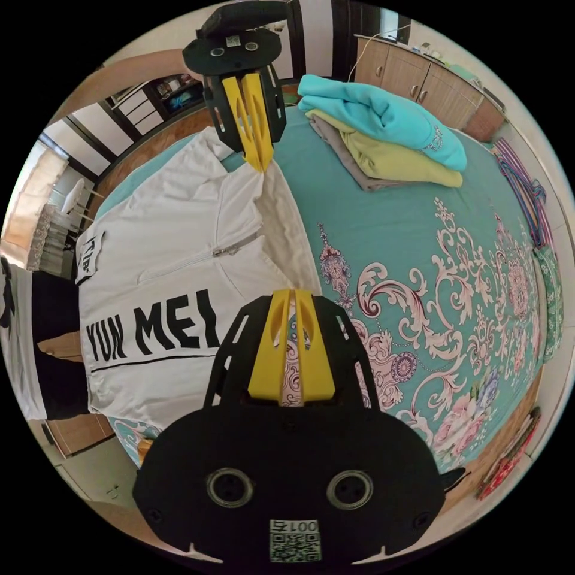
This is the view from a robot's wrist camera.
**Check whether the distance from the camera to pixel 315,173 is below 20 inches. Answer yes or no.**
Yes.

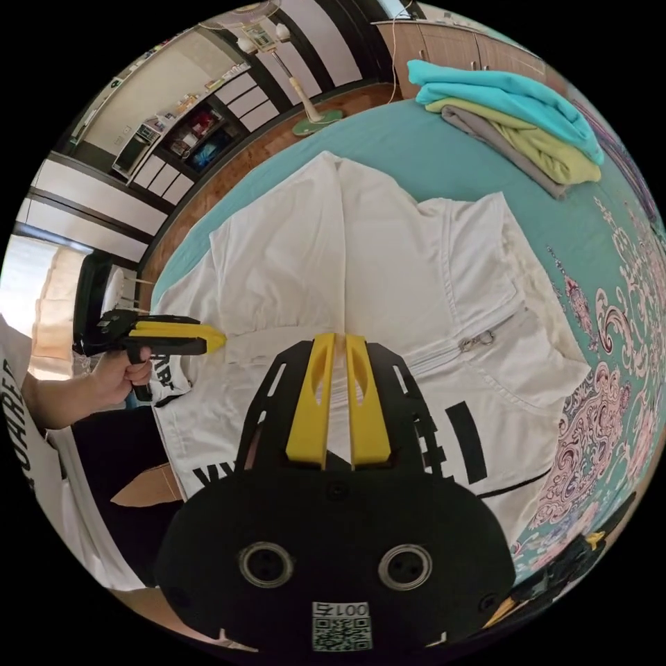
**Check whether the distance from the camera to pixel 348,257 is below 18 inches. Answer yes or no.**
Yes.

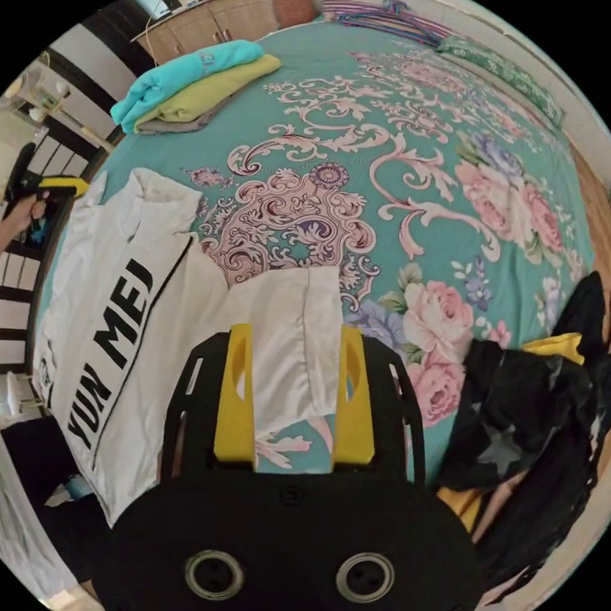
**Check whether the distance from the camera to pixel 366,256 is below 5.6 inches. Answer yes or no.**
No.

